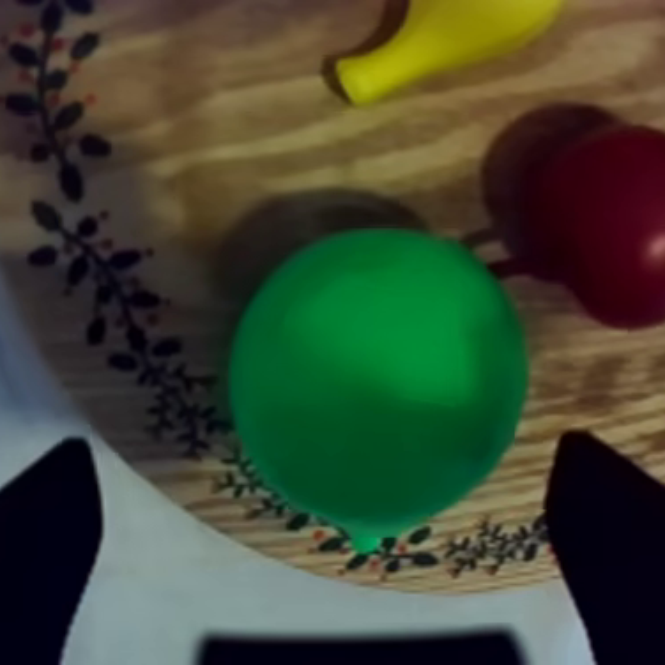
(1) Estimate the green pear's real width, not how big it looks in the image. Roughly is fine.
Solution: 3 inches
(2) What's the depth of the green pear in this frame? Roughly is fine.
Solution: 6 inches
